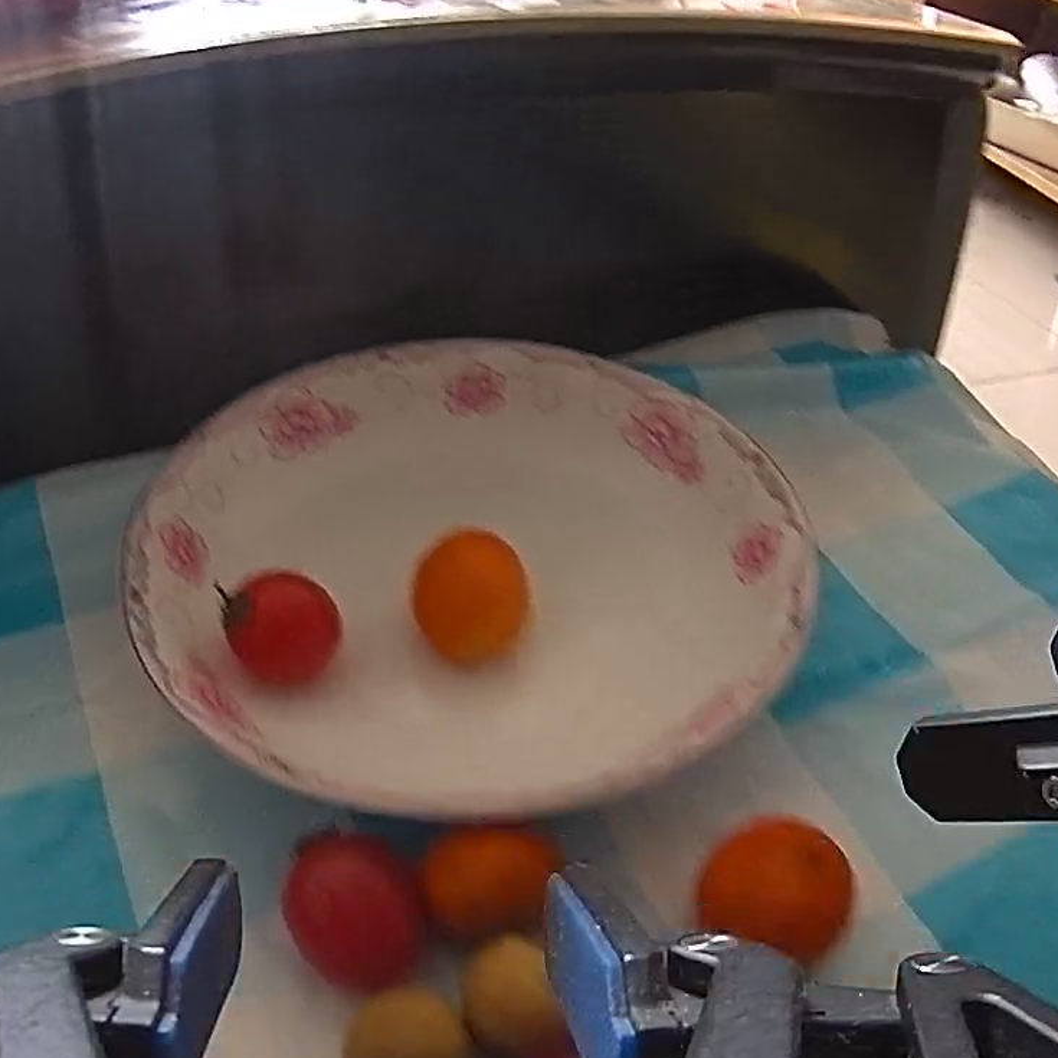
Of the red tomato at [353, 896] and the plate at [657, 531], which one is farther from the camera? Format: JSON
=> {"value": "plate"}
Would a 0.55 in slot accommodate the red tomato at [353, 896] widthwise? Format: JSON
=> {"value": false}
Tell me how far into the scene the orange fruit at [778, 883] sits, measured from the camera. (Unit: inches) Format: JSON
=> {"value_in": 8.2}
